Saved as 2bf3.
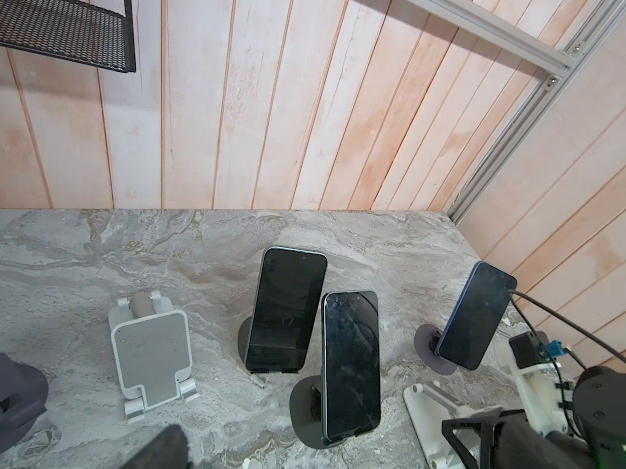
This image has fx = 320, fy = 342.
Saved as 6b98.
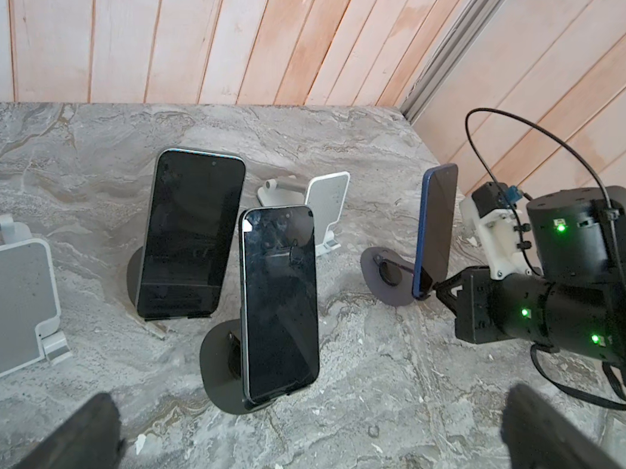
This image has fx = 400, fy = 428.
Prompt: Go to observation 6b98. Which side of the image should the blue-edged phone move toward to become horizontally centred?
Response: left

